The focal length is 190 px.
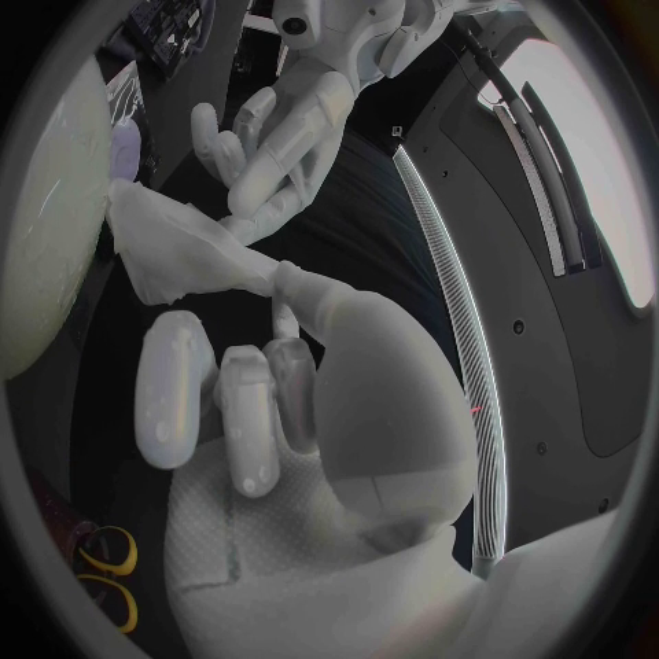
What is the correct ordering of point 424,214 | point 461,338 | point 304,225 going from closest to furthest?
point 304,225, point 461,338, point 424,214

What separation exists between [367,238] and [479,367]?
3.321 feet

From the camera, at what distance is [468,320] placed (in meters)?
1.079

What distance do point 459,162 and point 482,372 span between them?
57.40 inches

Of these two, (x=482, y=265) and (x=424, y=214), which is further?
(x=424, y=214)

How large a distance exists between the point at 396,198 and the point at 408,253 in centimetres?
57.1

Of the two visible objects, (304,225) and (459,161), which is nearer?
(304,225)

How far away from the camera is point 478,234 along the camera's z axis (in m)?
1.034

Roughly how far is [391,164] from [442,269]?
4.369ft

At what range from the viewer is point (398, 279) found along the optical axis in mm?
1064

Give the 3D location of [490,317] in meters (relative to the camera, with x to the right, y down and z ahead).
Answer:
(1.113, -0.061, 0.942)

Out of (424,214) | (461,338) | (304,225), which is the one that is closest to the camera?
(304,225)

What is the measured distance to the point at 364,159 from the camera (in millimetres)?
1449

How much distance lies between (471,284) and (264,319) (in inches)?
54.05

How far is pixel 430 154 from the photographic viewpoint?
1.442m

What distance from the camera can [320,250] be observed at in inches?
32.97

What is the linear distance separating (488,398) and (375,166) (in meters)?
1.836

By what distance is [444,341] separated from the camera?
1117 millimetres

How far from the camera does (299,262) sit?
76.2 cm

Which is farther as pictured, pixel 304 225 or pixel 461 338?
pixel 461 338

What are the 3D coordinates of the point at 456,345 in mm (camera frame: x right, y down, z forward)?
(969, 95, 1156)

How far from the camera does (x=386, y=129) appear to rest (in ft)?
5.650

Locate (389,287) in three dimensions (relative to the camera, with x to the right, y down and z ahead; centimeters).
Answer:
(36.6, -18.7, 99.7)
